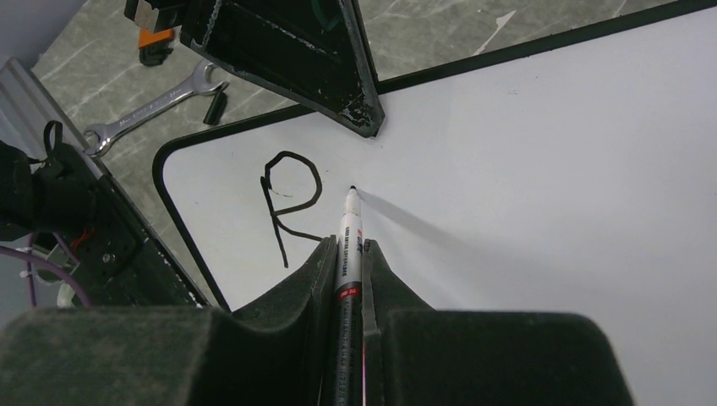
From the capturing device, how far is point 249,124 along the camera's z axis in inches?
7.22

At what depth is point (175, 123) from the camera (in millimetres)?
447

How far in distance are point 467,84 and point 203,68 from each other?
387 mm

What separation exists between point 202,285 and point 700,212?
1.360ft

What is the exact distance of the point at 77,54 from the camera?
1.688 feet

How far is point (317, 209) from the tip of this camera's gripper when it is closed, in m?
0.058

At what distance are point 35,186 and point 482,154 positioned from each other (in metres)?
0.455

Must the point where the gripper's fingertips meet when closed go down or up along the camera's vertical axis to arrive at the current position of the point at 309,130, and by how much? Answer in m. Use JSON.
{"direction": "up", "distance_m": 0.053}

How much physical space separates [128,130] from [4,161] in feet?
0.440

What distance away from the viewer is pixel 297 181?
194 mm

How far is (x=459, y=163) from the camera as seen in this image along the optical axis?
6.84 inches

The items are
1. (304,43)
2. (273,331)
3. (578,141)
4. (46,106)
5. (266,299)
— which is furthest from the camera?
(46,106)

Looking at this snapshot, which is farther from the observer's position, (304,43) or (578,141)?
(578,141)

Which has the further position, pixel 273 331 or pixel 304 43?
pixel 304 43

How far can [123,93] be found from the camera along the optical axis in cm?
47.8

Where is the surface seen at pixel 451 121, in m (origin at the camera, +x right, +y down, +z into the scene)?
(0.039, -0.036, 0.167)

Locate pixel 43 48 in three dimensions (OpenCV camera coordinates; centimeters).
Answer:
(-49.4, -23.4, 55.7)

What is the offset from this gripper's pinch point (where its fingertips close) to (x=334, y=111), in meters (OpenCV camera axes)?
(-0.008, -0.058, 0.013)

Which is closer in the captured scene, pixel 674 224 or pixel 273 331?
pixel 273 331

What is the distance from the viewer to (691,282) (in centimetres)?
16.9

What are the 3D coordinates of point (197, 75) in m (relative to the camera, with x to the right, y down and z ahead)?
(-0.203, -0.152, 0.442)

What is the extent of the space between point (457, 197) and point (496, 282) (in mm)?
52

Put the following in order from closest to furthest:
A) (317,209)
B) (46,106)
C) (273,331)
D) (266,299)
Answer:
1. (273,331)
2. (266,299)
3. (317,209)
4. (46,106)

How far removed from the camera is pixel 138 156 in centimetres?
45.4

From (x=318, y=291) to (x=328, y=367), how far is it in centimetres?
1.7

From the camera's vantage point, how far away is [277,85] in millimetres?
153

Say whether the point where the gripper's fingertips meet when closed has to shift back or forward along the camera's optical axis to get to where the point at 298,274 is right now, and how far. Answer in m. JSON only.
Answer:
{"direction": "back", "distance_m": 0.046}
